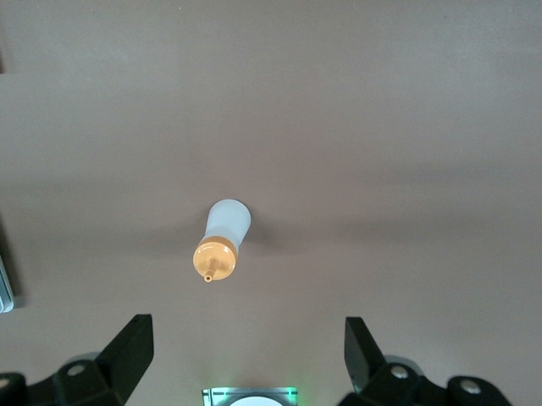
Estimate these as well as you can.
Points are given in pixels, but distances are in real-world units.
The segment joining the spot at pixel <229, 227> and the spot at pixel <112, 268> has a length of 10.8 in.
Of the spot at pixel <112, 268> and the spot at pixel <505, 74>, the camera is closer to the spot at pixel <505, 74>.
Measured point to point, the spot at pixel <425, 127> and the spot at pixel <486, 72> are 4.5 in apart.
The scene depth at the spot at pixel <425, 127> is 20.0 in.
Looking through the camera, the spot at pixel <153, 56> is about 18.8 in away.
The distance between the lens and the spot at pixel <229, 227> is 17.9 in.
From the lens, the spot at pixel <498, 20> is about 18.2 in away.
